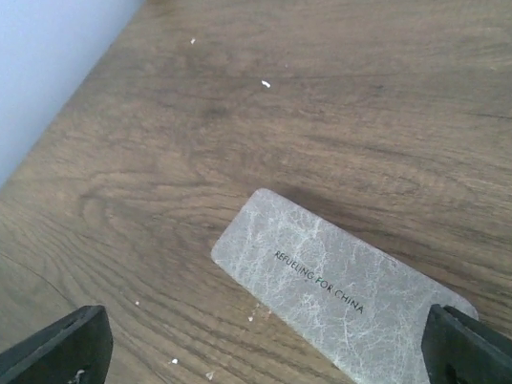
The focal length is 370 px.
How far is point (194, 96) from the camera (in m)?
0.443
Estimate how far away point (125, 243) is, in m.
0.367
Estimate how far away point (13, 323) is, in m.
0.382
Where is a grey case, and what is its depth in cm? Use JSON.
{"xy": [349, 297], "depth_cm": 20.7}
